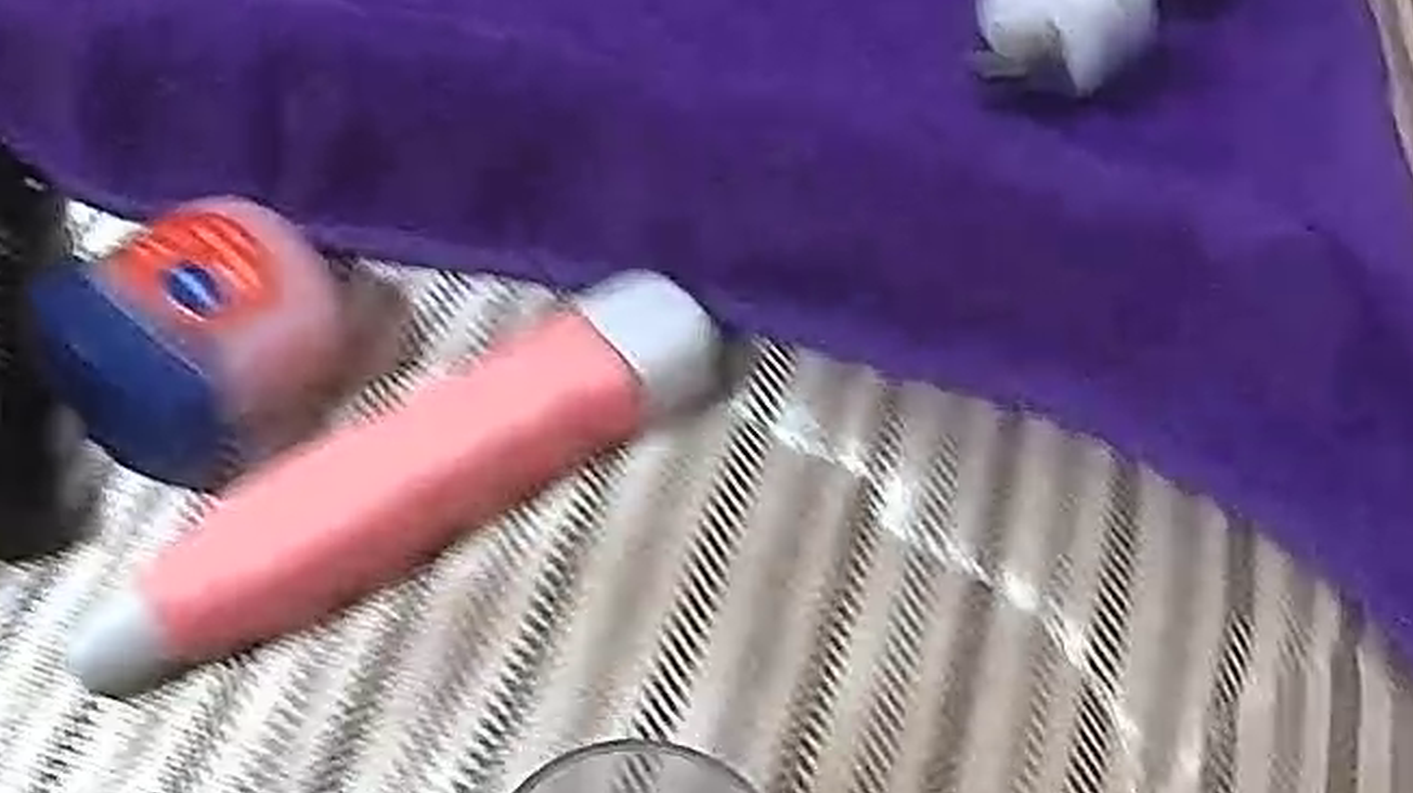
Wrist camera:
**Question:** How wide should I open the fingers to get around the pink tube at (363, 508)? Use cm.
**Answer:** 1.8 cm

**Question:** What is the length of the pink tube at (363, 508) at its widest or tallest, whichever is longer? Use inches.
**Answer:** 3.4 in

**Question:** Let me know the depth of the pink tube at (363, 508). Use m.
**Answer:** 0.149 m

